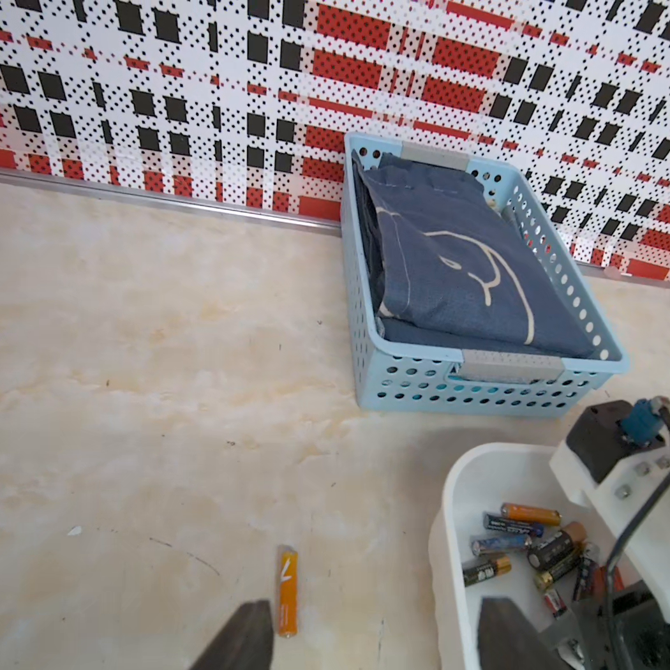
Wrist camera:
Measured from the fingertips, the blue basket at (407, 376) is 23.0 cm away.
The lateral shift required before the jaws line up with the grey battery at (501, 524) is 9.2 cm right.
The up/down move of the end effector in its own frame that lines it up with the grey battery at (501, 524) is 14.0 cm down.
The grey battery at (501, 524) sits 31.0 cm from the camera.
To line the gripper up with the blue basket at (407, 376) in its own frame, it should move 2.5 cm right and 5.4 cm down.
